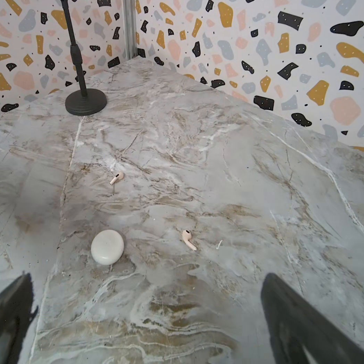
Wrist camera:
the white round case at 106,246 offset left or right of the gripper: Left 5.8 cm
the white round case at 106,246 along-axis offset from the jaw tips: 19.3 cm
